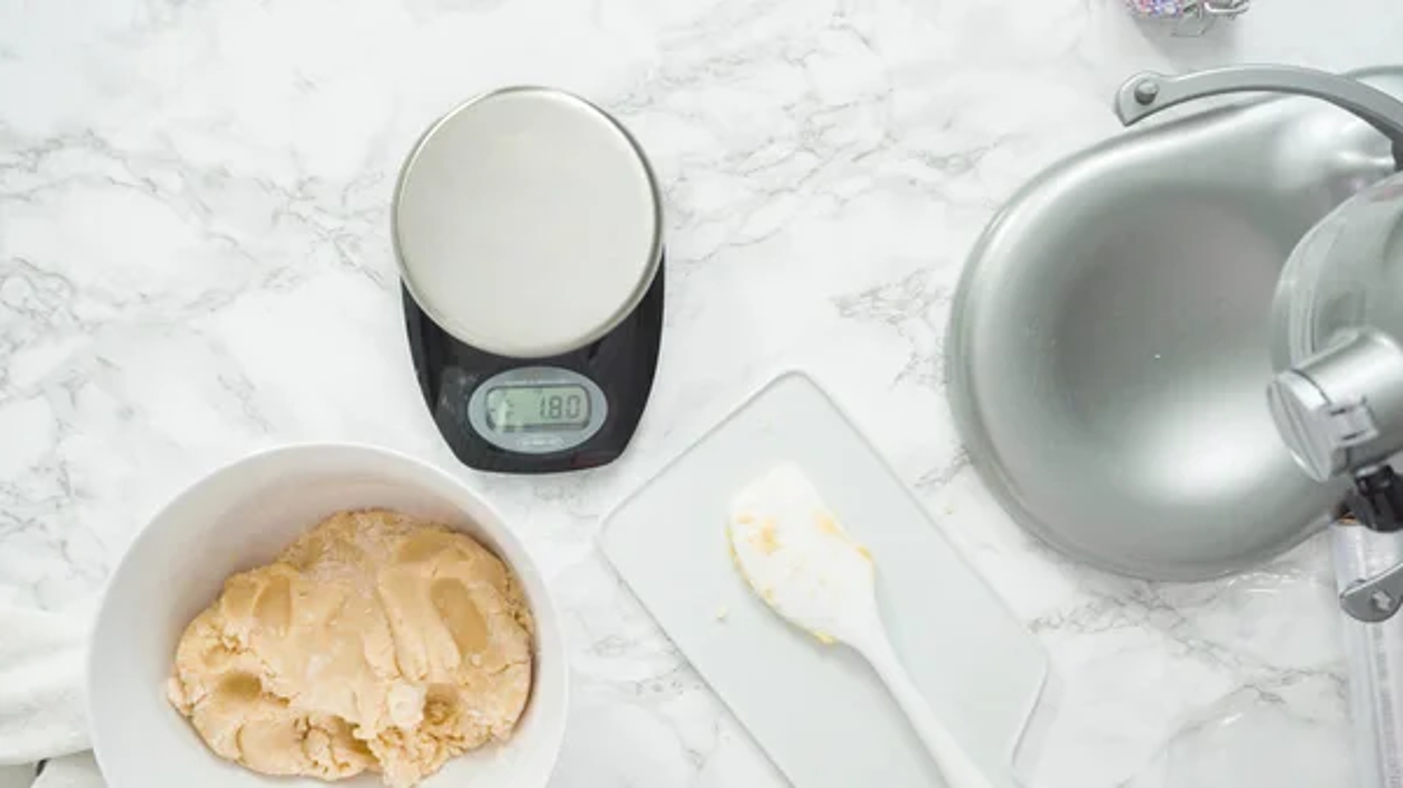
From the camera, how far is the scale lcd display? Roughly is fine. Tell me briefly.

107 cm.

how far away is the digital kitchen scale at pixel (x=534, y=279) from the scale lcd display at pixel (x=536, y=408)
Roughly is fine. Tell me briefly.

8 cm

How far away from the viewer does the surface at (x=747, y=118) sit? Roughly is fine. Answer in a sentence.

It's roughly 111 cm from the lens.

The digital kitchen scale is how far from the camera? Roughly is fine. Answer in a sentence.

I'd estimate 102 cm.

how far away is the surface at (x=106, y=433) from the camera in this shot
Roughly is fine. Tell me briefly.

Roughly 109 cm from the viewpoint.

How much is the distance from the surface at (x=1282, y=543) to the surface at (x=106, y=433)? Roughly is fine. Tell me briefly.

Roughly 62 cm in a straight line.

